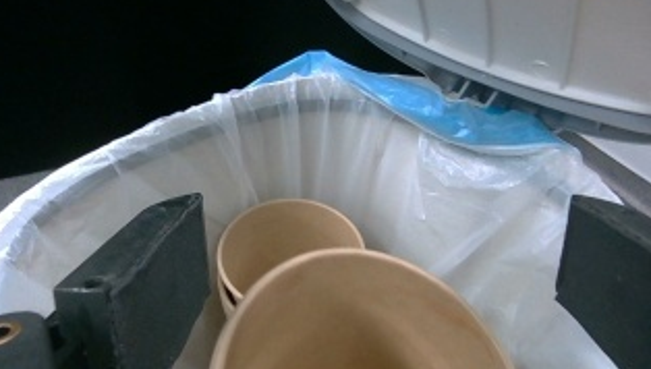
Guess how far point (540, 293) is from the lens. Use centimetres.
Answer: Around 18.4cm.
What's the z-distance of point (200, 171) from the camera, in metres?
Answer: 0.219m.
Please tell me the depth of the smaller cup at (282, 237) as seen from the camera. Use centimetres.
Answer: About 25.8cm.
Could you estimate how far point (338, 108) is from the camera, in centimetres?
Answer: The camera is 24.2cm from point (338, 108).
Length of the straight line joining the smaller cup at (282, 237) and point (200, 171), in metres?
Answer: Roughly 0.064m in a straight line.
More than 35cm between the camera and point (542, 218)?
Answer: No
